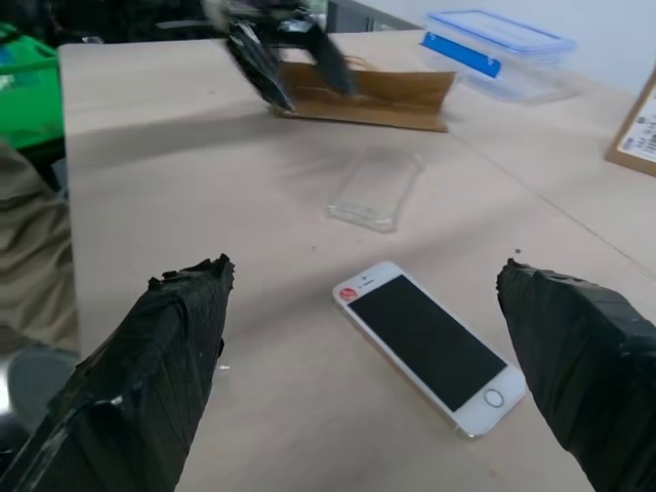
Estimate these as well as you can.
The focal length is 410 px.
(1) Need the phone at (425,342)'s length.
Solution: 11.7 centimetres
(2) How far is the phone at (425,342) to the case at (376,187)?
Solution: 15.6 centimetres
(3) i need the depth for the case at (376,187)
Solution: 34.8 centimetres
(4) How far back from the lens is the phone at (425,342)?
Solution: 23.6 centimetres
